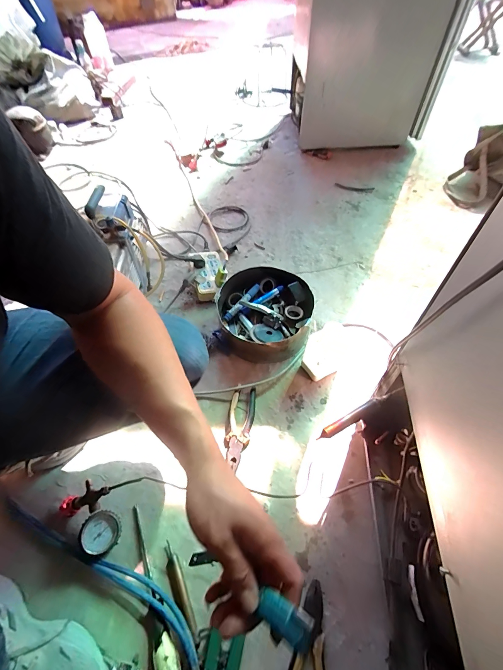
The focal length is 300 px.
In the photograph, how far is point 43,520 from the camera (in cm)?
55.1

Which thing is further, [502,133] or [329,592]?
[502,133]

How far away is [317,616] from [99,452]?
0.49 meters

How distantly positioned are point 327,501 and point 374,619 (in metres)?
0.17

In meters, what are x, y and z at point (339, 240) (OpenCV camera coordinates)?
(0.301, -0.326, 1.023)

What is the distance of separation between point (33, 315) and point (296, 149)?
1.40m

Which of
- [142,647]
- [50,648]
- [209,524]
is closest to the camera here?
[209,524]

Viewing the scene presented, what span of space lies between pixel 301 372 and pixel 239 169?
1.02 m

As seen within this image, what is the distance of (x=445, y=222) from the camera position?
1.01 m

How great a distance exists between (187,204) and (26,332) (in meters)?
0.92

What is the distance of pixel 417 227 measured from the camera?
1.03 meters

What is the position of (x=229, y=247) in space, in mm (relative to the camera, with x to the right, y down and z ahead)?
(-75, -297, 1004)

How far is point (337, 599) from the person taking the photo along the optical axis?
478 millimetres

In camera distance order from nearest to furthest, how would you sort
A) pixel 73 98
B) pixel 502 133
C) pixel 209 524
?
pixel 209 524, pixel 502 133, pixel 73 98

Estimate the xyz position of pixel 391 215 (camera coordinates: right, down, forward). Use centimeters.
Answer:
(50.7, -43.4, 107.7)

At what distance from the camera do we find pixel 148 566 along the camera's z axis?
506 mm

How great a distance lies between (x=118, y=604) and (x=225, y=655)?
18.8cm

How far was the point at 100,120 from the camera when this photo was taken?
1607 mm

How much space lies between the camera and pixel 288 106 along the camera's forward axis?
1.54 metres

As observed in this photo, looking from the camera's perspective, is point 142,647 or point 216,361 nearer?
point 142,647

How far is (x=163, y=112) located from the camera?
1675 millimetres

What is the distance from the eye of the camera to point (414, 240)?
994 mm

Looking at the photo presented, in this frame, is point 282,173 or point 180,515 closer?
point 180,515
